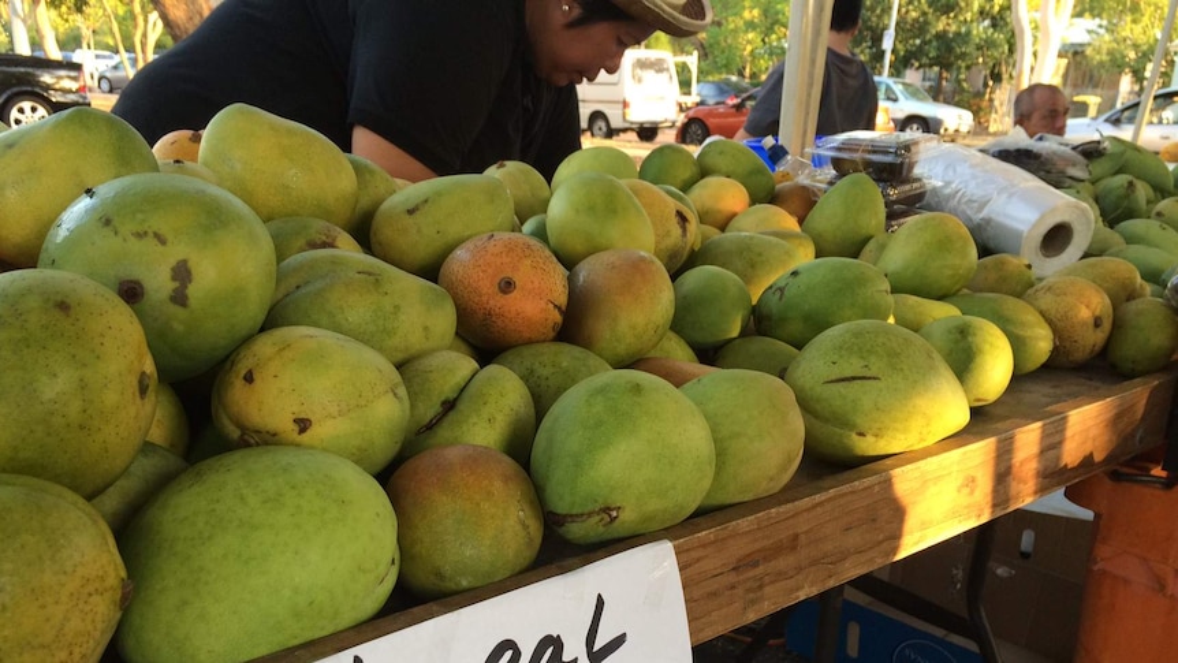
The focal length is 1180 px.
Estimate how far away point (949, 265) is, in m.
2.047
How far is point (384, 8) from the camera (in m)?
2.241
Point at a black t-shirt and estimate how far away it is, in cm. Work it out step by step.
Position in the image: (832, 103)
Endpoints: (749, 111), (875, 89)
Size in pixels = √((875 − 749)² + (111 − 89)²) = 128 px
Actual size ≈ 45.0 cm
Distance from the camera = focal length × actual size ÷ size in pixels = 1180 × 45.0 ÷ 128 = 414.8 cm
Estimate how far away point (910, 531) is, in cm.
174.7
